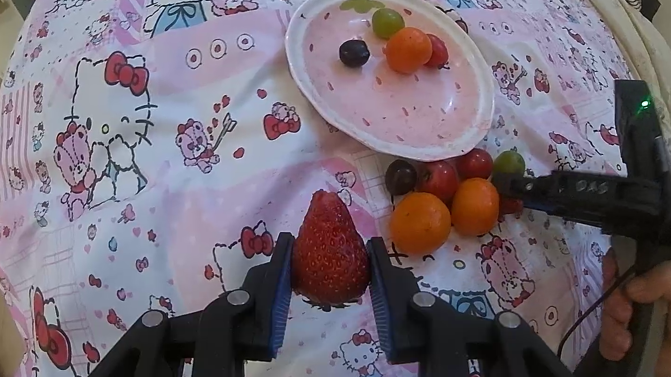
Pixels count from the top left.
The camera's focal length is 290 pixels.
Does the strawberry @ [328, 260] have a width larger than 0.01 meters? Yes or no?

Yes.

Ranking the patterned sheet @ [159, 144] and the plate @ [428, 114] by distance from the camera, which comes out farther?

the plate

distance camera the strawberry @ [328, 260]
Answer in m. A rough figure will do.

Roughly 0.10 meters from the viewpoint.

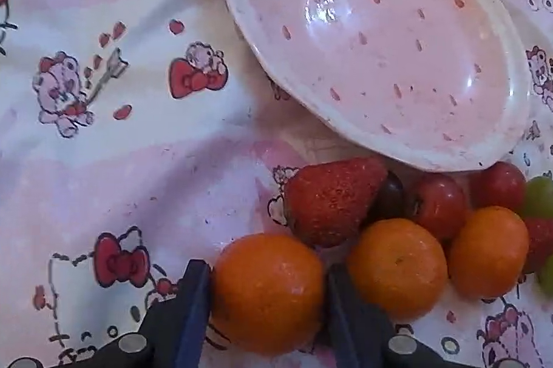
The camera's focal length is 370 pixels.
Ranking the strawberry @ [329, 199] and the plate @ [359, 13] by distance from the camera, which comes out farther?

the plate

distance camera the soft printed cotton-like cloth bedcover @ [36, 114]
Answer in m. A rough figure will do.

Roughly 0.14 meters from the viewpoint.

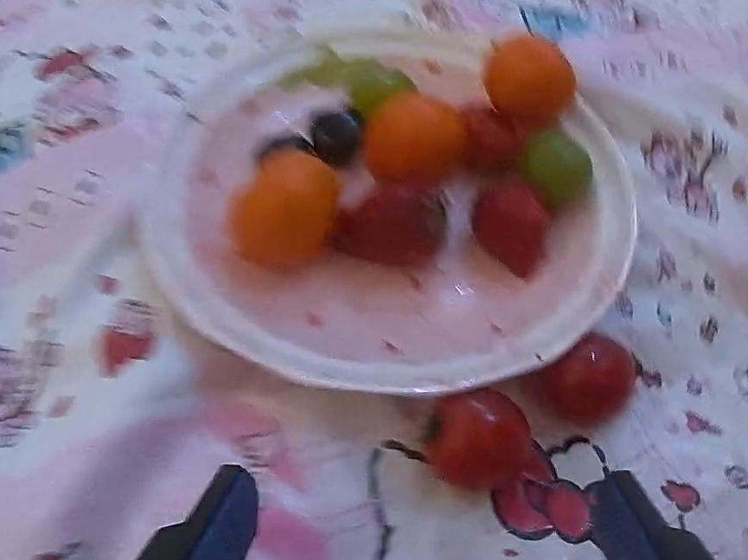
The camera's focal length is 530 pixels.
Ranking the red tomato @ [481, 435] and the green grape @ [553, 162] by distance from the camera, which comes out farther?

the green grape

